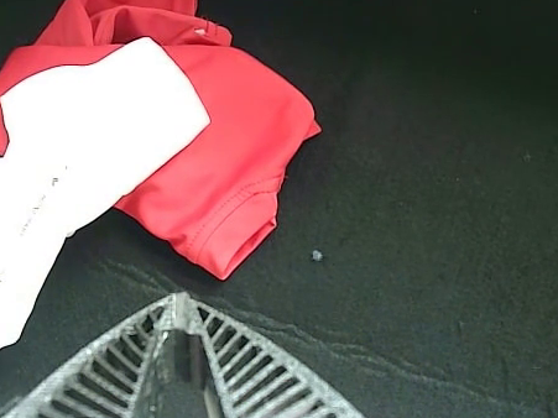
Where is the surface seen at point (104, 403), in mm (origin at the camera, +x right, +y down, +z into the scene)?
(-29, 33, 92)

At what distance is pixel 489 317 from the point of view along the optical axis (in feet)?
1.078

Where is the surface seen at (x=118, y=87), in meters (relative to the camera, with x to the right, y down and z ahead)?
(-0.107, -0.081, 0.372)

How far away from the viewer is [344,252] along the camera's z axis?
0.360m

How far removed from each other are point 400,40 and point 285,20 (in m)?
0.088

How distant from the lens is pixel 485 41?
0.388m

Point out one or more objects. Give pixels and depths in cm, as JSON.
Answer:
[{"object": "red shirt", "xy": [215, 132], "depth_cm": 36.2}]

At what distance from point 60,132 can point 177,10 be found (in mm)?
152

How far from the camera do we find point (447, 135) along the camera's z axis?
37.2 centimetres

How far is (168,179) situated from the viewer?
1.167 feet

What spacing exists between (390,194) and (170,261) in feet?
0.508

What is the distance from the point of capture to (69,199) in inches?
13.78

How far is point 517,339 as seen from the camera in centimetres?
32.1

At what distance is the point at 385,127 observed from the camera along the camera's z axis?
1.261ft

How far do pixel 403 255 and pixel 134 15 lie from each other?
0.887 feet
